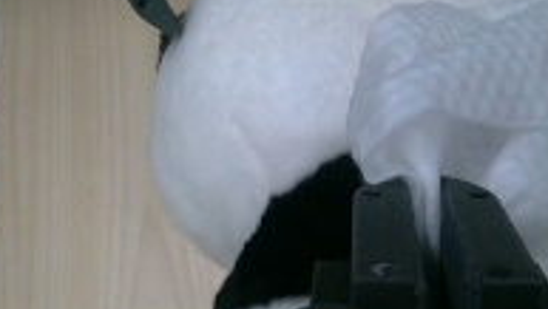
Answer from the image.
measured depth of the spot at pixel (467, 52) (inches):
5
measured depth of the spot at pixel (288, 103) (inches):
5
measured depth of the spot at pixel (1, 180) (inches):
11
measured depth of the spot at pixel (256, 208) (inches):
5
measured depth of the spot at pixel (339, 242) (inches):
4
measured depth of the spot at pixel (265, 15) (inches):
6
